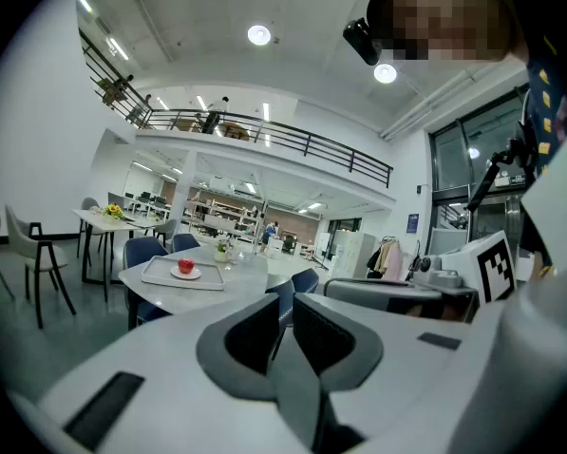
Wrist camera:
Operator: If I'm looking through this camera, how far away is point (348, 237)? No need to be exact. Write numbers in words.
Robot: four hundred sixty-one centimetres
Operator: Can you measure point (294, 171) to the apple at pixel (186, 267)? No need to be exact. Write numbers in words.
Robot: two hundred ninety-nine centimetres
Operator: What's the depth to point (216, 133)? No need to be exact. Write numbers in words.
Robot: three hundred forty-two centimetres
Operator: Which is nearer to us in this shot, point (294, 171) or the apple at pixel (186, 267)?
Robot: the apple at pixel (186, 267)
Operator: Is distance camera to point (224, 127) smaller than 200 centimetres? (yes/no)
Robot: no
